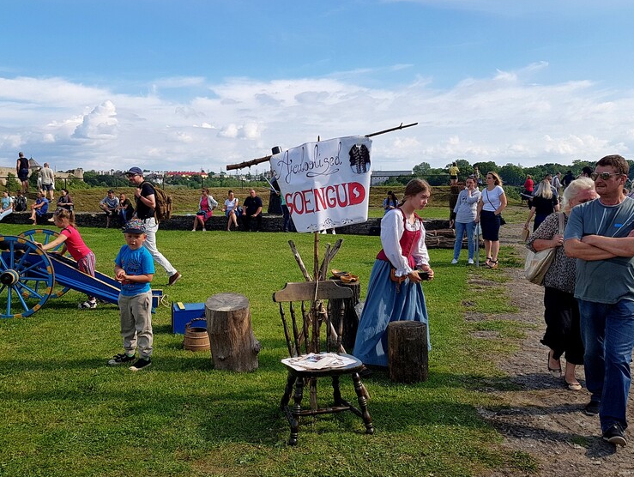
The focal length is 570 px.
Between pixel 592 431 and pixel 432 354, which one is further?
pixel 432 354

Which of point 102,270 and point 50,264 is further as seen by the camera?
point 102,270

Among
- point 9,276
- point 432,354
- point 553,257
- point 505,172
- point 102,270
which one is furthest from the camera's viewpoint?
point 505,172

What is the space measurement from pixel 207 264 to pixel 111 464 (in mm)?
8951

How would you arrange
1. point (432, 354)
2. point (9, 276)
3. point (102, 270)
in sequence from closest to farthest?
1. point (432, 354)
2. point (9, 276)
3. point (102, 270)

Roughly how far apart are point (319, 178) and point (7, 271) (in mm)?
5075

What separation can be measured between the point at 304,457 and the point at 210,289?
624 centimetres

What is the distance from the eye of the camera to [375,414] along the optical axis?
4.77 metres

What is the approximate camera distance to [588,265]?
14.4 ft

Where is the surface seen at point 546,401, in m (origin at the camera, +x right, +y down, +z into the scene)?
(2.05, 1.46, 5.13)

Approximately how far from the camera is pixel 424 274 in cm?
574

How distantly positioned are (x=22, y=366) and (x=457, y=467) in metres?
4.54

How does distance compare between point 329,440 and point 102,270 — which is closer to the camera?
point 329,440

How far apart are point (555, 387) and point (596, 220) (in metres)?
1.93

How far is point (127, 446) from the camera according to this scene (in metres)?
4.23

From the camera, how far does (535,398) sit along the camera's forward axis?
5.21 metres

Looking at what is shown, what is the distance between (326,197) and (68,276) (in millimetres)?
4758

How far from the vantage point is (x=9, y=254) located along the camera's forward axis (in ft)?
26.2

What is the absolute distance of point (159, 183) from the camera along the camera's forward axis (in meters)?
33.6

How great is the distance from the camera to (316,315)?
487 centimetres

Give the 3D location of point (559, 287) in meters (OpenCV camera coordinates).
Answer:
(2.24, 0.46, 5.29)

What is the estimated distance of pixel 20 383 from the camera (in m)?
5.52

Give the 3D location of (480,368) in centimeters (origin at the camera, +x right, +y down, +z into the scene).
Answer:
(172, 137, 605)
